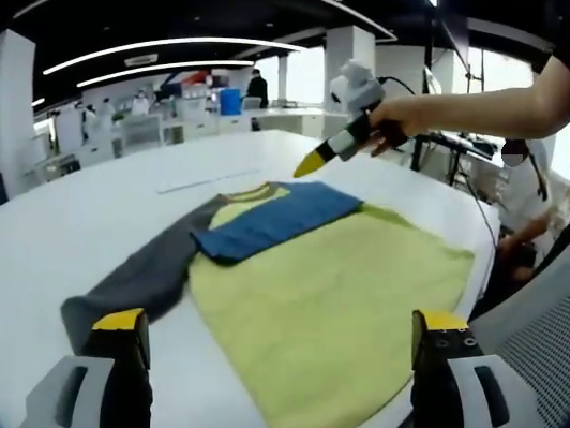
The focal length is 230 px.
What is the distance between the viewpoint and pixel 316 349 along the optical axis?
18.2 centimetres

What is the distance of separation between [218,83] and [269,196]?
20.138ft

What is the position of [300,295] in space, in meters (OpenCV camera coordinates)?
(0.018, 0.090, 0.241)

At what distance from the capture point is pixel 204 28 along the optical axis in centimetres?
356.3

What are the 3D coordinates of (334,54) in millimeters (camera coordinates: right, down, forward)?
(1056, -3324, 3814)

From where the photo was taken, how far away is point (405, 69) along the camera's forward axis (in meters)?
3.697

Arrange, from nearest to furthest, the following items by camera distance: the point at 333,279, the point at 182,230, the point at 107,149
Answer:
the point at 333,279 < the point at 182,230 < the point at 107,149

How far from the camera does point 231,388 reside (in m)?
0.144

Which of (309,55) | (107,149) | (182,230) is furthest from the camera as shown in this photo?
(309,55)

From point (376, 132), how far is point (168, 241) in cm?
35.2

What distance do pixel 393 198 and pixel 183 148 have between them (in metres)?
0.809

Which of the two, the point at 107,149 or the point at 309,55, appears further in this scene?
the point at 309,55

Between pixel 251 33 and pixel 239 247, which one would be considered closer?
pixel 239 247

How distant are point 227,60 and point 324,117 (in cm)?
472.4

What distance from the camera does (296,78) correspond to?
550.3cm

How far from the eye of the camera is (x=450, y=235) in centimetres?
34.8

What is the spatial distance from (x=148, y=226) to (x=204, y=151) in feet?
1.728

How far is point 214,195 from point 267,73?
712.1cm

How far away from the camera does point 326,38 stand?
3837mm

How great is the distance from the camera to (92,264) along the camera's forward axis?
252 millimetres

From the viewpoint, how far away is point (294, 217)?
37.7cm

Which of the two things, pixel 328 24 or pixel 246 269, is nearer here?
pixel 246 269

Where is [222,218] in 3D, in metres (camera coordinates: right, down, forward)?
(-0.104, 0.007, 0.370)
